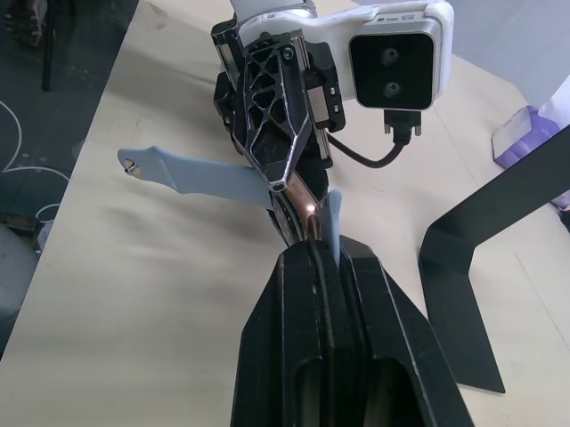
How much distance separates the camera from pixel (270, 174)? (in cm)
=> Pixel (270, 174) sits about 10.7 cm away.
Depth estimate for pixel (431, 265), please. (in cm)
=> Pixel (431, 265) sits about 28.1 cm away.
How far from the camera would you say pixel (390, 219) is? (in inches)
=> Roughly 11.7 in from the viewpoint.
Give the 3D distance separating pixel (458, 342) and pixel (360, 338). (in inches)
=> I get 8.8 in.
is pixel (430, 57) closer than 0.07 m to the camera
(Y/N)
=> N
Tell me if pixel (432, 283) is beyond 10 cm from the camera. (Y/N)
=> Y
